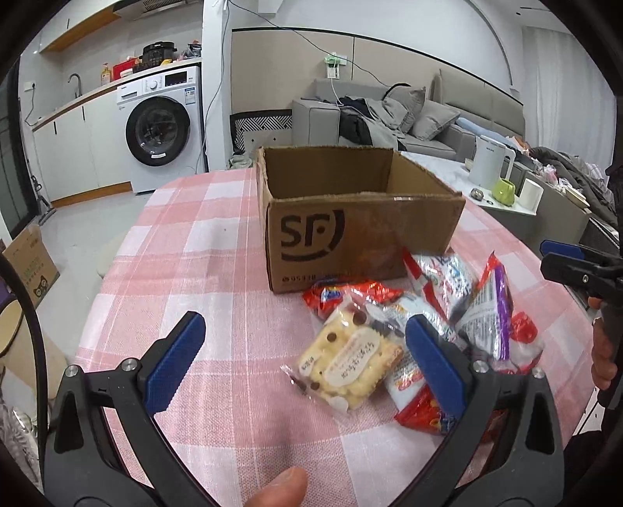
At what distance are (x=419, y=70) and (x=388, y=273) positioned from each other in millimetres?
2550

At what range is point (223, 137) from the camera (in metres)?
1.478

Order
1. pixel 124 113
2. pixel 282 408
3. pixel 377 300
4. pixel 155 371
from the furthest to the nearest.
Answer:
pixel 124 113
pixel 377 300
pixel 282 408
pixel 155 371

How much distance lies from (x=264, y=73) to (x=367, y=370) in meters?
2.209

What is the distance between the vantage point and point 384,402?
15.5 cm

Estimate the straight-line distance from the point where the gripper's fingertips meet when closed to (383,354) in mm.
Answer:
71

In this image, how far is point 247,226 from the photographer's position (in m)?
0.348

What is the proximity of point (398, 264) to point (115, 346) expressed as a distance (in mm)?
309

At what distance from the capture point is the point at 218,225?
34.9cm

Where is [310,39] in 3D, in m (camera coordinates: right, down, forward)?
(0.037, -1.776, 1.513)

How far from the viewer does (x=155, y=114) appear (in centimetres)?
126.1

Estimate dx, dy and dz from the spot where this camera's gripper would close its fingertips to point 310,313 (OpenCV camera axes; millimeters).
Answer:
(4, 33, 99)

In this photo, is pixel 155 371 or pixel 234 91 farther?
pixel 234 91

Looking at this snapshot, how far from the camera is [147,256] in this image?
0.907ft

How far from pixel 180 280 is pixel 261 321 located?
113 millimetres

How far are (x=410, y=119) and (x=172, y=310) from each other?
1.952 meters

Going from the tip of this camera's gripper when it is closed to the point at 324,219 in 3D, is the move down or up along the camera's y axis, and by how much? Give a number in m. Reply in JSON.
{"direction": "up", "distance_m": 0.055}

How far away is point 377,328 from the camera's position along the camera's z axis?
0.158 m

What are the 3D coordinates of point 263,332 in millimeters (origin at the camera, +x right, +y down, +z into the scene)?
(-39, 81, 209)

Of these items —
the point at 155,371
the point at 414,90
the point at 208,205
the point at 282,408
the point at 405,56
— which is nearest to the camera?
the point at 155,371

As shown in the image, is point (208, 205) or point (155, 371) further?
point (208, 205)

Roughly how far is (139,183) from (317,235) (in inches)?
72.69

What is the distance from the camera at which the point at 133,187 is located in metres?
1.474

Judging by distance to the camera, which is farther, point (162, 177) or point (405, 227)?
point (162, 177)

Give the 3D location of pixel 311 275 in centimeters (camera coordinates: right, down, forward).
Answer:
(0.5, 3.0, 23.7)

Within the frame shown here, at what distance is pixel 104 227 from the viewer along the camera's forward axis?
3.905ft

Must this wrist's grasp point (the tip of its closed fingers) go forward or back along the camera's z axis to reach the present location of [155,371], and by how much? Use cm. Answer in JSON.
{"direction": "back", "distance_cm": 7.0}
